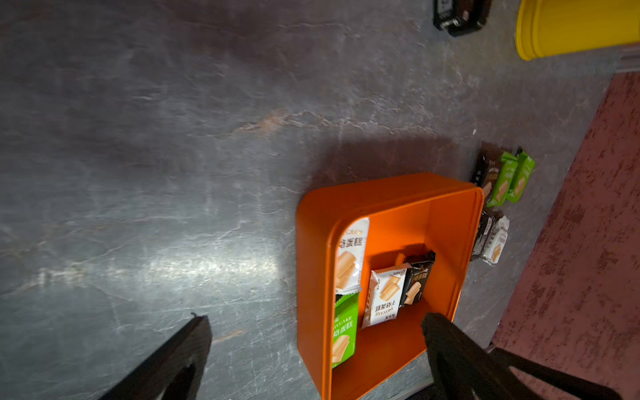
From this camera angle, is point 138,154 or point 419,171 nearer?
point 138,154

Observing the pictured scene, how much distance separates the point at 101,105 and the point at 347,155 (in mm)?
164

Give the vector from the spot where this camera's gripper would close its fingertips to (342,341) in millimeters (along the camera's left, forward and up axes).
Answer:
(-24, 126, -82)

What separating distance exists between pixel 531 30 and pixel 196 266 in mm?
421

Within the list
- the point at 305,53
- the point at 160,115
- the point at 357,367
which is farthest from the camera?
the point at 357,367

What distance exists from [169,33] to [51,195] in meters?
0.101

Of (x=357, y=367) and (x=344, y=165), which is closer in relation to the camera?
(x=344, y=165)

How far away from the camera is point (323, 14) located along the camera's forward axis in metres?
0.158

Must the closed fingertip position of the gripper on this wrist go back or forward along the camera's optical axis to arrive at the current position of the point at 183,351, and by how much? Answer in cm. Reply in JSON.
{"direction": "back", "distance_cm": 1.8}

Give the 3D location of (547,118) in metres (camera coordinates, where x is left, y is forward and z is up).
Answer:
(-0.401, 0.391, 0.131)

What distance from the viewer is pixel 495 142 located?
327 millimetres

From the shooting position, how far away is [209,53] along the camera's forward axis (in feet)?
0.435

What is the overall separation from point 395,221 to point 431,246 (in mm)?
71

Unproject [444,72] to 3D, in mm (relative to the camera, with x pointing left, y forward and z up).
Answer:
(-132, 234, 123)

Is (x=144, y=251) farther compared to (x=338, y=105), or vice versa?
(x=338, y=105)

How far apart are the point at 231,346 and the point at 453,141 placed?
316mm

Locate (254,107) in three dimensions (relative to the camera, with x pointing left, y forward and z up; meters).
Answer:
(0.043, 0.153, 0.058)

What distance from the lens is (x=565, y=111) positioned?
1.382 feet

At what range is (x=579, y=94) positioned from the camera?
433 millimetres

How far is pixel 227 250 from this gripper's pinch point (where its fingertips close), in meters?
0.104

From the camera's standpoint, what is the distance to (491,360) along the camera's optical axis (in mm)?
68

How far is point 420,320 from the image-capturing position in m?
0.285

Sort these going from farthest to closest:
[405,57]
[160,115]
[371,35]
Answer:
[405,57], [371,35], [160,115]

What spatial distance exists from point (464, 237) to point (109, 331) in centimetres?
31.9

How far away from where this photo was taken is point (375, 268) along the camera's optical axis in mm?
264

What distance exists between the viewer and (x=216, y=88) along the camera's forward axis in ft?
0.457

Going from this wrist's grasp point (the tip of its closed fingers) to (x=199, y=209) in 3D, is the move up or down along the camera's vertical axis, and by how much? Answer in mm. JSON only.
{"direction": "up", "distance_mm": 43}
